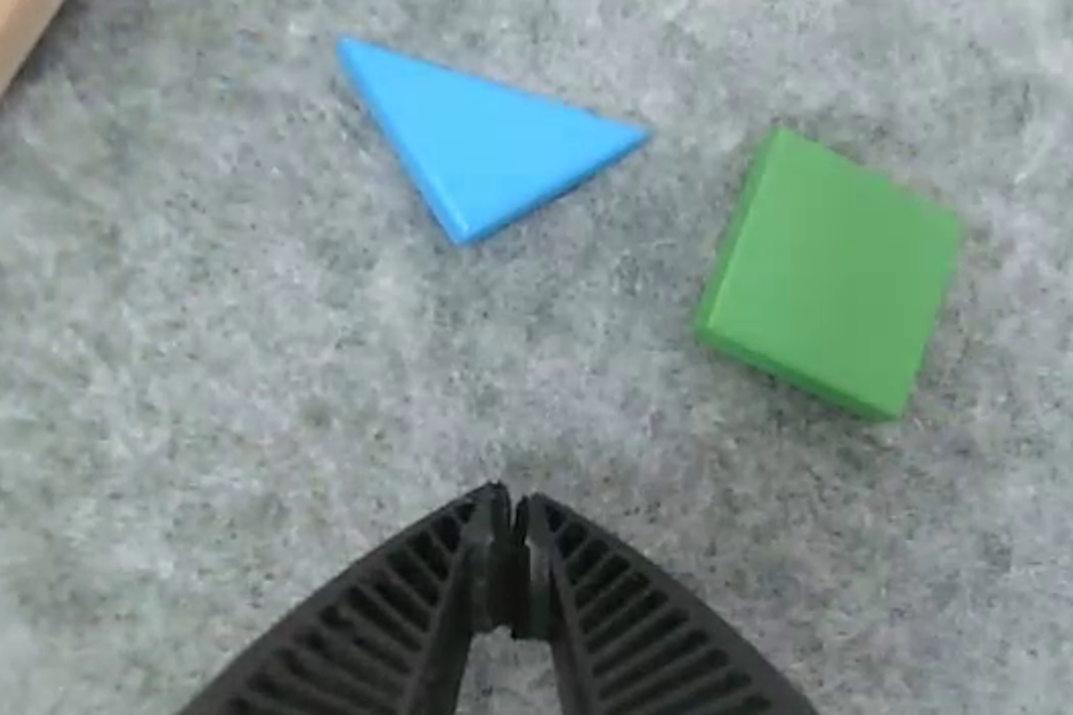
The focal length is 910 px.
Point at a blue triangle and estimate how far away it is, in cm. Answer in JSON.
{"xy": [484, 149], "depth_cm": 13.6}
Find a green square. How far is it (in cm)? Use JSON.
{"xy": [832, 271], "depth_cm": 14.3}
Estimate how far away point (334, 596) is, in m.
0.101
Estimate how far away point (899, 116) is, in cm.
15.9
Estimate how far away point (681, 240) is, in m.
0.149
